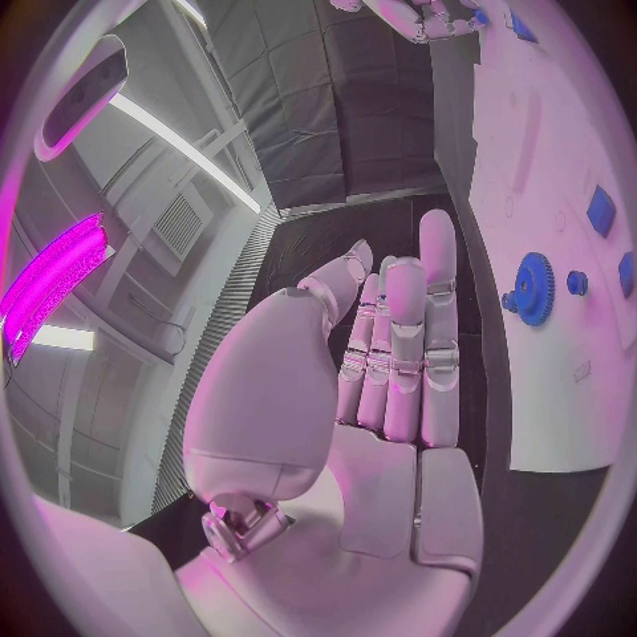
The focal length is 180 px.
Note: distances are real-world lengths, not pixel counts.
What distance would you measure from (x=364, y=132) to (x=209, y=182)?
1838 millimetres

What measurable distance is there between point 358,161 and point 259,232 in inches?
39.81

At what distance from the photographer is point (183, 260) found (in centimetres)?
157.0

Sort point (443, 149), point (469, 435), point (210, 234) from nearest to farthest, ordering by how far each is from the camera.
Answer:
point (443, 149), point (469, 435), point (210, 234)

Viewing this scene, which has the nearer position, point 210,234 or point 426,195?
point 426,195

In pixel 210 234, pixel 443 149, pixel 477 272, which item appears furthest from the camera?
pixel 210 234

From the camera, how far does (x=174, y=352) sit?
4.198 ft

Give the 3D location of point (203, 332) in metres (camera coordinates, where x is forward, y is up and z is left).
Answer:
(1.278, -0.080, 0.950)

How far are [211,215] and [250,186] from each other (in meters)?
0.706

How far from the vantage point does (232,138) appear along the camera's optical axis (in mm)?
1706

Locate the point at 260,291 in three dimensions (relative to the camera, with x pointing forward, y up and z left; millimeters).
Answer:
(1139, 151, 397)

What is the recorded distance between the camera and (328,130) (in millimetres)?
763

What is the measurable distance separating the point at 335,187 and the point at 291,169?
0.302 m

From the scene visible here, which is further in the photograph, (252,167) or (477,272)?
(252,167)

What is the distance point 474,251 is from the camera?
0.849 ft

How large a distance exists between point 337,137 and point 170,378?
186.3 cm

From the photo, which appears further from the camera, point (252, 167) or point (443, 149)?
point (252, 167)

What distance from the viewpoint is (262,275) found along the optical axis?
3.943 feet

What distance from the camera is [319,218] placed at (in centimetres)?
121.7

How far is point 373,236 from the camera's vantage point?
951 mm

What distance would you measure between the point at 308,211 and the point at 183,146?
1.095 m

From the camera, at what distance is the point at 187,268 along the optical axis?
64.01 inches

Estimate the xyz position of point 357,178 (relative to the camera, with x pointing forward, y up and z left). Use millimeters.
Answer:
(995, 714, -228)
